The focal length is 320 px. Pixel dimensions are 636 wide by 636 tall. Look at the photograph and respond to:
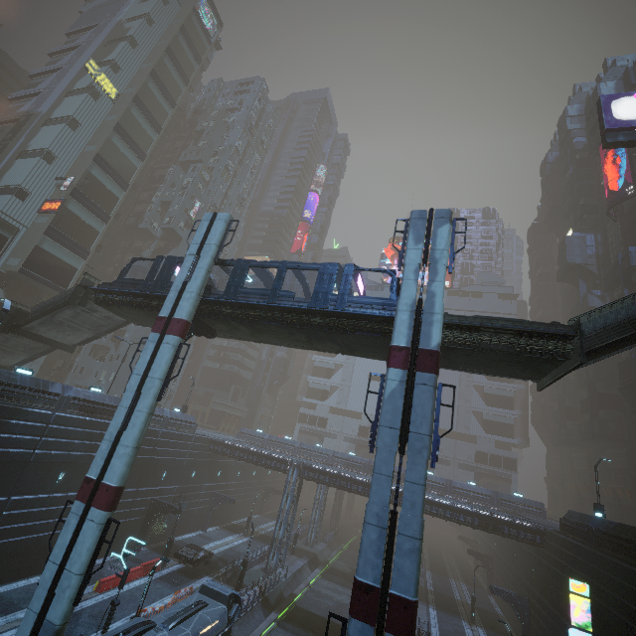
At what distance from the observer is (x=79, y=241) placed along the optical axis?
1629 inches

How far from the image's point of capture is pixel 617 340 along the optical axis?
46.2 ft

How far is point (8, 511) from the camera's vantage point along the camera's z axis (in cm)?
2281

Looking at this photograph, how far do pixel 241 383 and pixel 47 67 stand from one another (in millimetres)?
67907

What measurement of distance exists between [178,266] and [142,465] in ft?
73.9

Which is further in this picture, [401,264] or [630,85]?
[630,85]

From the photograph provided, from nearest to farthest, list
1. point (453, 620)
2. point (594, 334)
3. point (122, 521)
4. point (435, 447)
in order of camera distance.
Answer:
1. point (435, 447)
2. point (594, 334)
3. point (122, 521)
4. point (453, 620)

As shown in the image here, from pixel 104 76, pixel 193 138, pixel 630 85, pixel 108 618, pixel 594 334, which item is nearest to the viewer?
pixel 594 334

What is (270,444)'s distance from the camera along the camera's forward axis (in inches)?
2190

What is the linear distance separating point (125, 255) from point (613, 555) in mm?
72132

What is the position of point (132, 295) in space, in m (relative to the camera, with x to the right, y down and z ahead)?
(-13.14, -1.59, 22.55)

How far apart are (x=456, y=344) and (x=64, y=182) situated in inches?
1918

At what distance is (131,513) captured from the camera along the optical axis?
107 ft

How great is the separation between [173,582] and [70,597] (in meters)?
19.2

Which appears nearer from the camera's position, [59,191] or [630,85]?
[59,191]

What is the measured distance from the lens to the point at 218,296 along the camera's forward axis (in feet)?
65.1

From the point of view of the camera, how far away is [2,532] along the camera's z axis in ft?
73.8

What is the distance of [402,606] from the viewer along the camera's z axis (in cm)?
1076

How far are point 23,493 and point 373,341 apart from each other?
2825 centimetres

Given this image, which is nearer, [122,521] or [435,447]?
[435,447]

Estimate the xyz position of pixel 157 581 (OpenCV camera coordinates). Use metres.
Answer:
(-14.36, 23.61, 28.45)

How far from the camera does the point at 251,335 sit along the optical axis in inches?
877

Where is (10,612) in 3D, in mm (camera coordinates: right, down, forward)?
(-19903, 19067, 20578)
